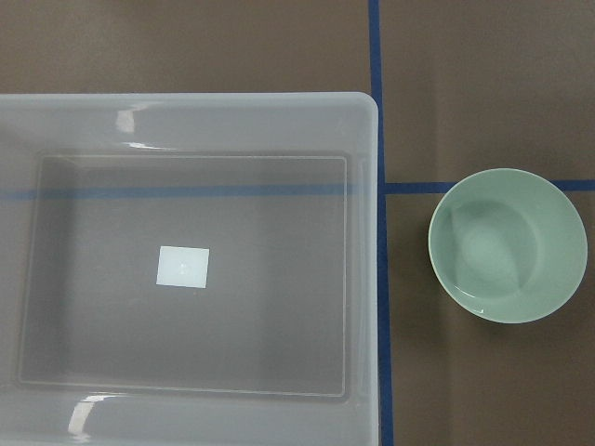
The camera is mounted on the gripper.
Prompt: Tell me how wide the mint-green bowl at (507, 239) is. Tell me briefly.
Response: Somewhere near 4.7 in.

